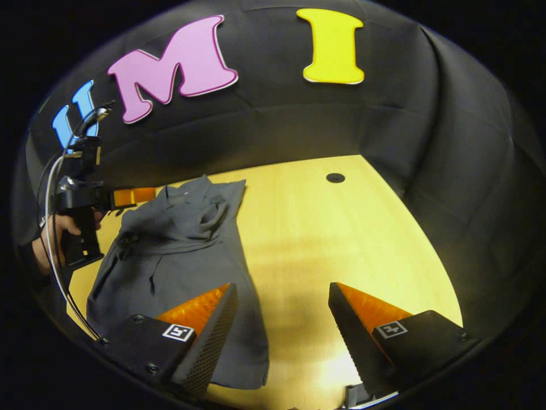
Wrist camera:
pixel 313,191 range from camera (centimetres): 46
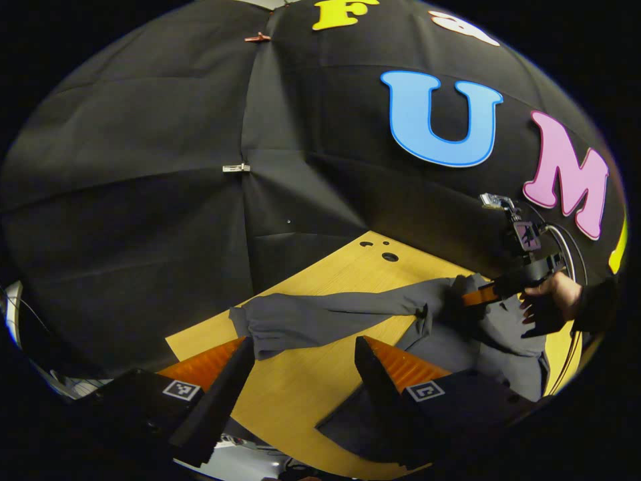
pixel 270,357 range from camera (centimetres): 28
